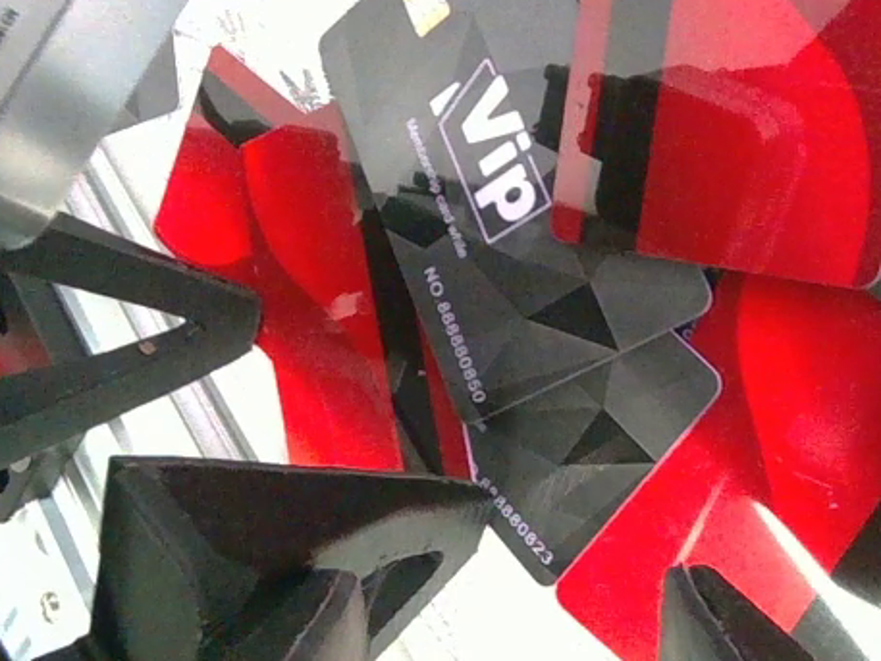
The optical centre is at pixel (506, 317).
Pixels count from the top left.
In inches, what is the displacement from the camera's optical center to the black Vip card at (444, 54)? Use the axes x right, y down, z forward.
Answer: (-0.5, -2.0, 6.2)
